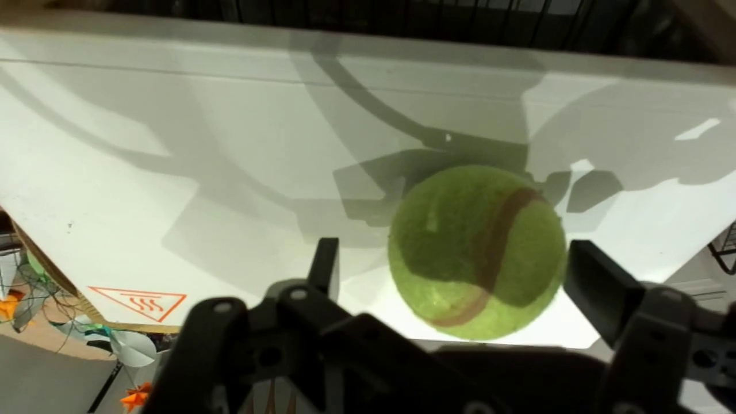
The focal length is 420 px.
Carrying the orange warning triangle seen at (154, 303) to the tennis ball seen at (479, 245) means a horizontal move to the right in the frame.
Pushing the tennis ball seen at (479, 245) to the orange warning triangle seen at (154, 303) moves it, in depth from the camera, farther
